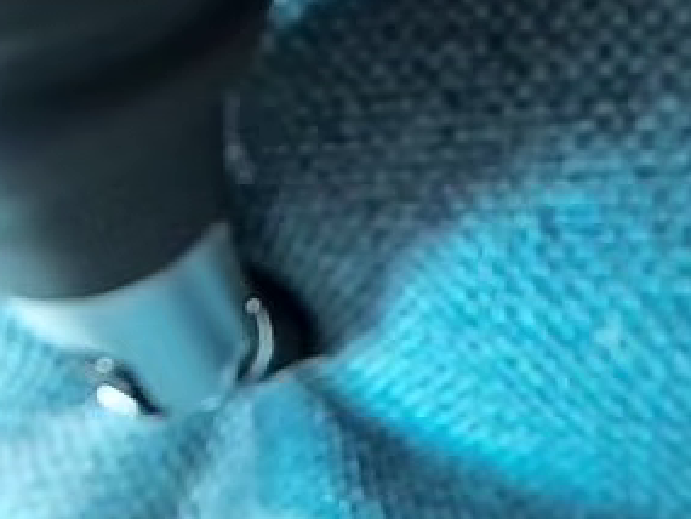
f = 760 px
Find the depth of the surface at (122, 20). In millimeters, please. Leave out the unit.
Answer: 60
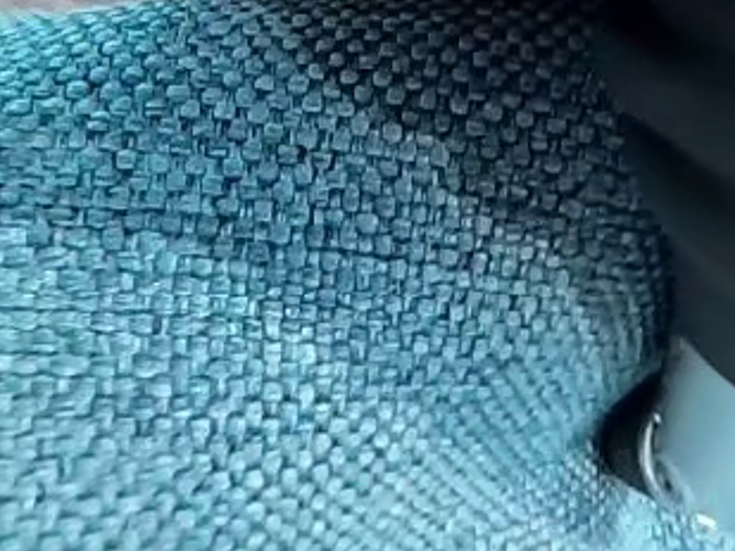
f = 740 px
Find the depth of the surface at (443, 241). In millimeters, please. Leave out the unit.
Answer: 78
